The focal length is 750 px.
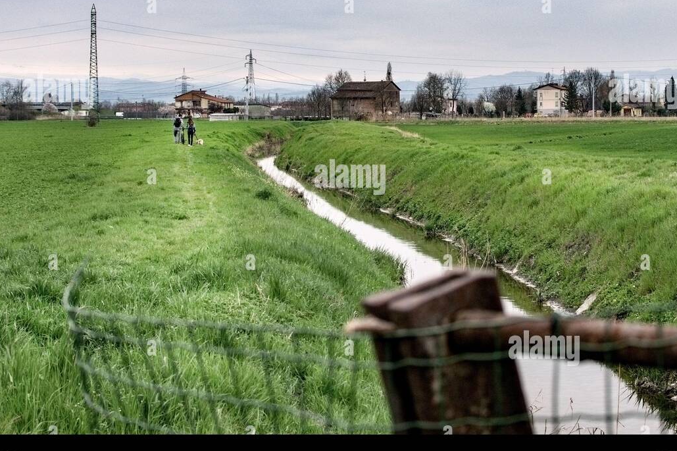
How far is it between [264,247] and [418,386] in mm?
12171

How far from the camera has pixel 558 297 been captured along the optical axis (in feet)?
59.0

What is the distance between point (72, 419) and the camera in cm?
562

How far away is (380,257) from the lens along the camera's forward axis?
20.0 metres

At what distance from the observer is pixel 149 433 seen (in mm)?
5452

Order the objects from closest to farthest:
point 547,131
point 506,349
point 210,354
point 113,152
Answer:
point 506,349 → point 210,354 → point 113,152 → point 547,131

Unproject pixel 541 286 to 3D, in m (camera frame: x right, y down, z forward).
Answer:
(5.15, 1.55, 18.98)

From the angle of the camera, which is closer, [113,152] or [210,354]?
[210,354]

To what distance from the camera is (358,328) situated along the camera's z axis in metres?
2.49

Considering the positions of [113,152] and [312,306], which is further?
[113,152]

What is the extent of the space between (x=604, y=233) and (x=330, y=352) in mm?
12158

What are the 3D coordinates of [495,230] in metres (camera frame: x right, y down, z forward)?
(5.07, 0.15, 24.25)

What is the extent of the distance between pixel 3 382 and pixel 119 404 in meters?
1.08

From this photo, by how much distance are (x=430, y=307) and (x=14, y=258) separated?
11718mm

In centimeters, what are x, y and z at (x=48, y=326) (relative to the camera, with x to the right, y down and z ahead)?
(-316, 110, 826)

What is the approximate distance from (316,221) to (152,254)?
9852 millimetres

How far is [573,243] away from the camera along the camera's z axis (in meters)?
20.0

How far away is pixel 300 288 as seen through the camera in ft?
39.9

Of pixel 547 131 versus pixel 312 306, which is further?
pixel 547 131

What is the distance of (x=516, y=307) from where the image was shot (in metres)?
17.3

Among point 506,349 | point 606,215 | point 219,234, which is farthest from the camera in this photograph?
point 606,215

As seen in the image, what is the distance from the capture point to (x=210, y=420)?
593cm

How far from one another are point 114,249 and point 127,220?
4218 mm
